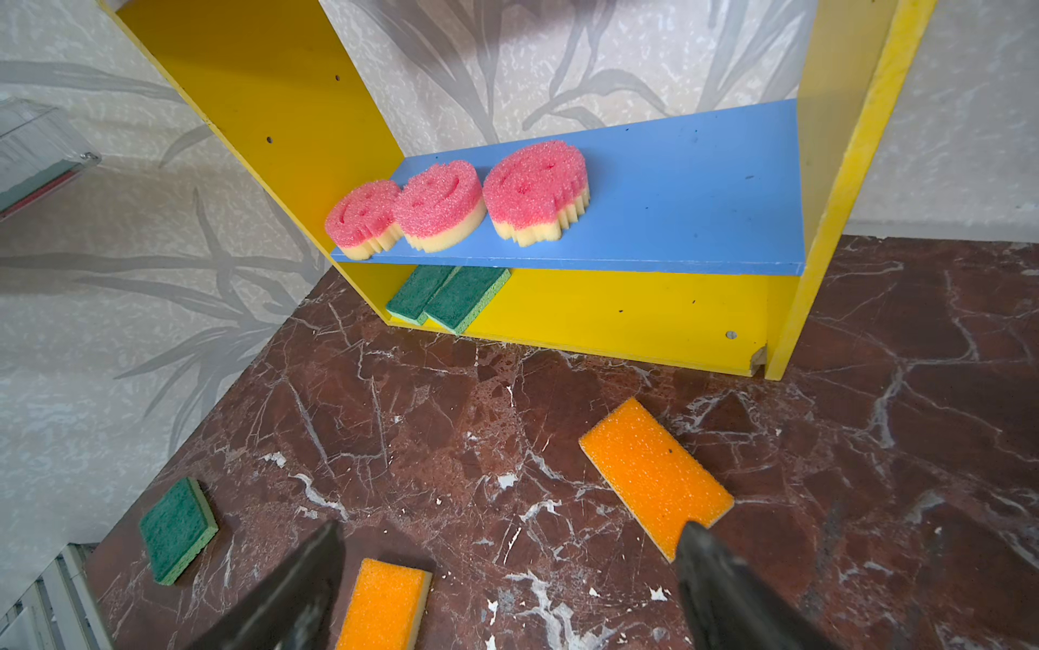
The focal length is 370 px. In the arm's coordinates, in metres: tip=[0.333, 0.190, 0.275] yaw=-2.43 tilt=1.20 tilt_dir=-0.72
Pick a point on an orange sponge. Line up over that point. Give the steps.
Orange sponge: pixel (656, 478)
Where the gripper would land: (619, 620)
Error right in the picture: about 0.052 m
Error up in the picture: about 0.089 m
Picture right, in the arm's axes = (cos(yaw), sin(yaw)) = (cos(-2.43), sin(-2.43)) = (-0.757, -0.653)
Picture up, in the arm's axes = (-sin(yaw), cos(yaw)) = (0.653, -0.757)
Move = error right * picture right + error up * picture up = 0.052 * (-0.757, -0.653) + 0.089 * (0.653, -0.757) = (0.019, -0.101) m
Target = tip + move = (0.333, 0.190) + (0.019, -0.101) = (0.352, 0.089) m
Distance to move = sqrt(0.019^2 + (-0.101)^2) = 0.103 m
Already lined up (within 0.02 m)? 0.103 >= 0.02, so no
